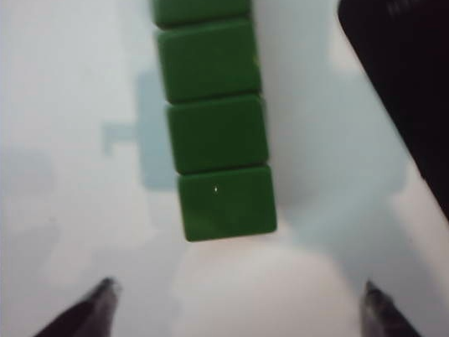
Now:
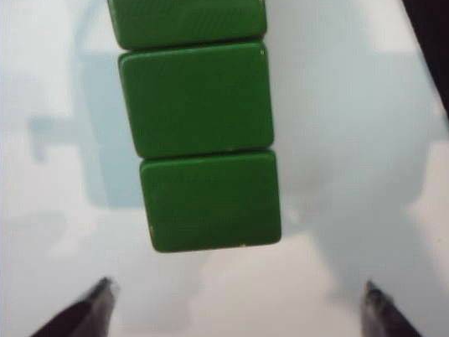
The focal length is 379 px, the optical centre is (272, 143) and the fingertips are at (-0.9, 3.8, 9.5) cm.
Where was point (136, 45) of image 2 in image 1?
[177, 99]
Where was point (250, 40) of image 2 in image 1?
[251, 93]
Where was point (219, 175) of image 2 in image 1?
[230, 184]
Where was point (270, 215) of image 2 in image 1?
[266, 211]
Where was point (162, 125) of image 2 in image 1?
[192, 150]
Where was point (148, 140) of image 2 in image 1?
[183, 161]
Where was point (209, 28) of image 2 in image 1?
[224, 86]
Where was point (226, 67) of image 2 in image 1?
[235, 110]
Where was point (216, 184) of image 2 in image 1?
[228, 190]
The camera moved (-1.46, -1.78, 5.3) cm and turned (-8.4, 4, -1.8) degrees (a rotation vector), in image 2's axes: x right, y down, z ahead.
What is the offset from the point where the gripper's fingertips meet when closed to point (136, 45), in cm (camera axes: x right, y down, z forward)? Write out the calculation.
In image 1: (177, 99)
Lens distortion: small, but the shift is too small to rely on once the turn is undone
Depth ≈ 11.0 cm
Right of the camera = (x − centre x) × depth / focal length = (136 − 272) × 11.0 / 379 = -3.9 cm
Down from the camera = (y − centre y) × depth / focal length = (45 − 143) × 11.0 / 379 = -2.8 cm
Offset = (right, down, depth) − fingertips = (-3.9, -2.8, 11.0) − (-0.9, 3.8, 9.5) = (-3.0, -6.6, 1.5) cm
Would closing now pinch that exact spot? no
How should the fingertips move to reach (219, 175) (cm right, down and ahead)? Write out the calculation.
In image 1: (230, 184)
Lens distortion: small
Corrected for the turn = (230, 184) rotated by (8.4, -4, 1.8) degrees = (203, 127)
Disparity in y = 127 − 175 = -48 px
Pixels from centre = 127 − 143 = -16 px
Depth = (focal length × move down − pixels from centre × move ahead) / disparity = (379 × (-1.78) − (-16) × 5.3) / (-48) = (-674.62 − (-84.8)) / (-48) = -589.82 / (-48) = 12.3 cm
Right of the camera = (x − centre x) × depth / focal length = (219 − 272) × 12.3 / 379 = -1.7 cm
Down from the camera = (y − centre y) × depth / focal length = (175 − 143) × 12.3 / 379 = 1.0 cm
Offset = (right, down, depth) − fingertips = (-1.7, 1.0, 12.3) − (-0.9, 3.8, 9.5) = (-0.8, -2.8, 2.8) cm
Would closing now pinch that exact spot? no
